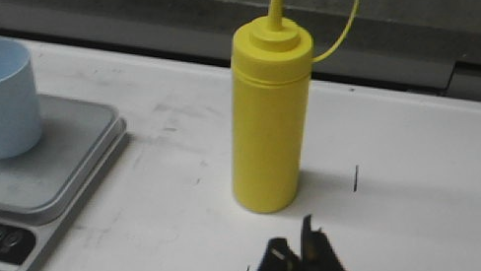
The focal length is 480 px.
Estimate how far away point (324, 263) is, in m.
0.096
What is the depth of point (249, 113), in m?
0.370
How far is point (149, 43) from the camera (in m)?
0.628
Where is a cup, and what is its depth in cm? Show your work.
Pixel: (4, 98)
Edges: (9, 40), (9, 158)
Size in the image = 158 - 40 = 118 px
Actual size: about 10.0 cm
Depth = focal length * actual size / size in the image = 480 * 10.0 / 118 = 40.7 cm
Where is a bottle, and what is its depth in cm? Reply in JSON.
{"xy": [266, 117], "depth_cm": 36.8}
